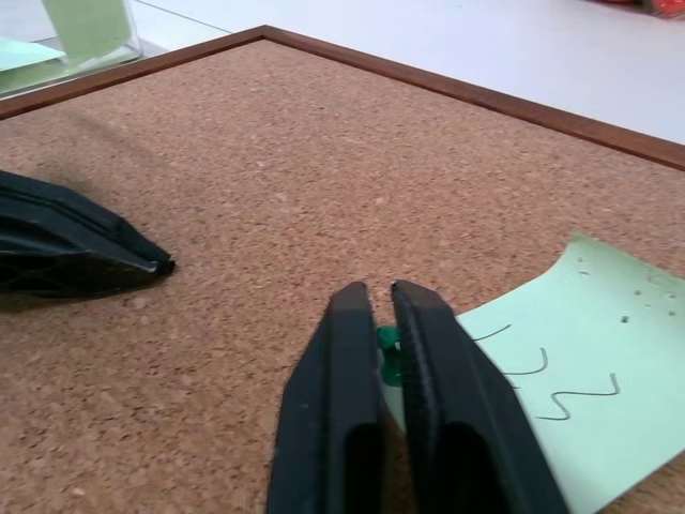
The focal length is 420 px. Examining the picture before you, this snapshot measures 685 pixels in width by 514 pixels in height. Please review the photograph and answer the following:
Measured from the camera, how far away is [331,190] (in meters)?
0.156

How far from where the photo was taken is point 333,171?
16.5 cm

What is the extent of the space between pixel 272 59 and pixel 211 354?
21.6cm

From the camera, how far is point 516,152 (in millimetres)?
175

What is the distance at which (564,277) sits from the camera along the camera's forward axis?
0.122 metres

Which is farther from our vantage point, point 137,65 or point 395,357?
point 137,65

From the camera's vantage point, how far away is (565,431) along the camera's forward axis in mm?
89

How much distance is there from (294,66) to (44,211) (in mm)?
185

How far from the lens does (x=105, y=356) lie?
0.105 m

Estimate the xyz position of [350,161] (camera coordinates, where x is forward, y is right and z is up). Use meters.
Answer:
(0.171, 0.007, 0.039)

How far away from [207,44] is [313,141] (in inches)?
5.90

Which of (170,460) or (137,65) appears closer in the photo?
(170,460)

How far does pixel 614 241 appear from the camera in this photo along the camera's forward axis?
133 mm

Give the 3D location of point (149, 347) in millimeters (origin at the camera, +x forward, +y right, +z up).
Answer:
(106, -46, -23)

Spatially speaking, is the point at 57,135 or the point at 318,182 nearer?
the point at 318,182

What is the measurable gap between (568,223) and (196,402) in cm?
12.7

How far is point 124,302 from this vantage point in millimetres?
117
